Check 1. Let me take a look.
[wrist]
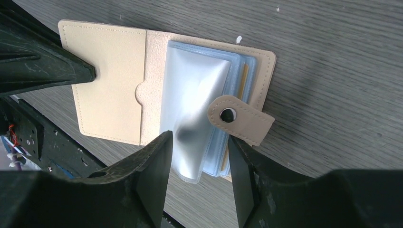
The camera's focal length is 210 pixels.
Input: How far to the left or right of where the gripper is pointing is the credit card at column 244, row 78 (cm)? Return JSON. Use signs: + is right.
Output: {"right_cm": 3.1}
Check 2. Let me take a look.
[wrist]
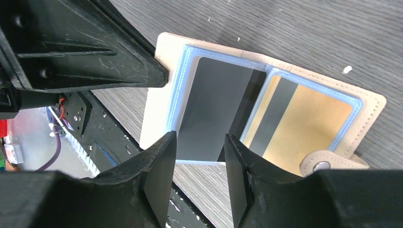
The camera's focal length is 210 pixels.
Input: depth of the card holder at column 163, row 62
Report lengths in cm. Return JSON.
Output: {"result_cm": 13.2}
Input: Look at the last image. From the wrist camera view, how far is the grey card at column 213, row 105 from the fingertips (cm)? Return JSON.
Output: {"result_cm": 2.6}
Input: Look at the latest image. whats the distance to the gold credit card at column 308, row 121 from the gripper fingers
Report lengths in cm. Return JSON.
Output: {"result_cm": 7.9}
